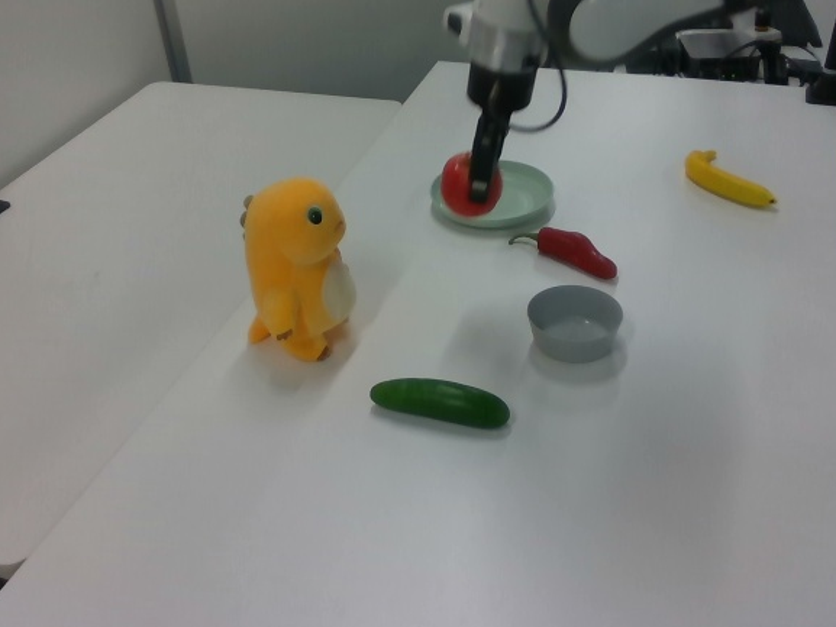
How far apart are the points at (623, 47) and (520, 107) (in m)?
0.189
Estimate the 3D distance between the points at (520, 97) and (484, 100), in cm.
4.0
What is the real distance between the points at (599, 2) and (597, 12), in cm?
0.9
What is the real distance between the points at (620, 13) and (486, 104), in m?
0.219
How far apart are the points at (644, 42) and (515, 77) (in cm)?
17.7
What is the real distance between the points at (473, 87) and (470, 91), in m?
0.009
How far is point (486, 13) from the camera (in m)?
0.919
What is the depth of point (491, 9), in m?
0.913
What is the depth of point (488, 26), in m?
0.922
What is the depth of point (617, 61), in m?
0.835
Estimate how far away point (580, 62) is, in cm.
85.0
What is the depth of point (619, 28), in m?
0.802
